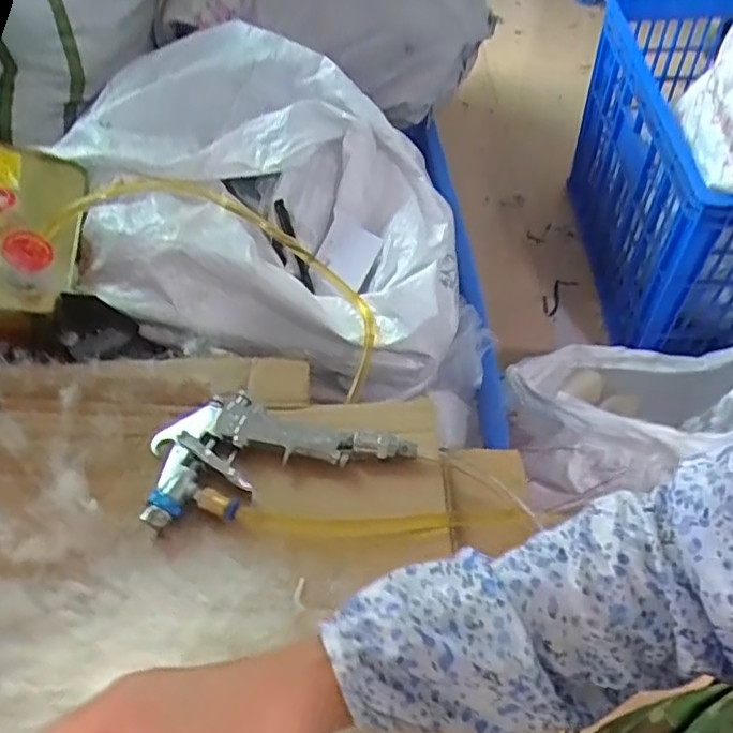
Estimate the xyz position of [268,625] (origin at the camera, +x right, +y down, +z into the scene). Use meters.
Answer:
(-0.069, 0.181, 0.479)

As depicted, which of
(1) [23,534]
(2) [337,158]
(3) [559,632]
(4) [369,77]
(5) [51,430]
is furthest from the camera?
(4) [369,77]

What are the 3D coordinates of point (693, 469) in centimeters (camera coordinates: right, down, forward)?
(15.3, 4.8, 32.0)

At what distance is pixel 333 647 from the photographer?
11.37 inches

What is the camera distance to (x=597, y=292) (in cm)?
164.1

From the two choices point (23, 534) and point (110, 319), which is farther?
point (110, 319)

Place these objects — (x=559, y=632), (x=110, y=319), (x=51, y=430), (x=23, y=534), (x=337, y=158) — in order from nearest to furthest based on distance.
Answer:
(x=559, y=632)
(x=23, y=534)
(x=51, y=430)
(x=110, y=319)
(x=337, y=158)

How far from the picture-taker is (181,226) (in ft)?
2.254

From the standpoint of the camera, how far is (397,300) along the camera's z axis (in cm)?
72.2

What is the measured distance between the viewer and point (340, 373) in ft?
2.440

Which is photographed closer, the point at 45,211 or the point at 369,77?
the point at 45,211

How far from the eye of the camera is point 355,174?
2.593 feet

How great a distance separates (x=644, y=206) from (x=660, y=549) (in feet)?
3.808

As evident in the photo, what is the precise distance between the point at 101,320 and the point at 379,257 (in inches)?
11.90

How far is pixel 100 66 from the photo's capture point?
1.002 meters

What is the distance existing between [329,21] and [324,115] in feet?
1.248

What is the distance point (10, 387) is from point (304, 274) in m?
0.330

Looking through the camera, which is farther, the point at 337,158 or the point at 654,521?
the point at 337,158

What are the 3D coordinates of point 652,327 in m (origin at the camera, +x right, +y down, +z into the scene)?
(0.567, -0.078, 1.358)

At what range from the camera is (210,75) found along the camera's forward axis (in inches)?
30.80

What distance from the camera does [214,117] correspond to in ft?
2.684

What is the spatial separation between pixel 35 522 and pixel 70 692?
0.130 meters

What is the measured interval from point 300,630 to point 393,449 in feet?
0.525
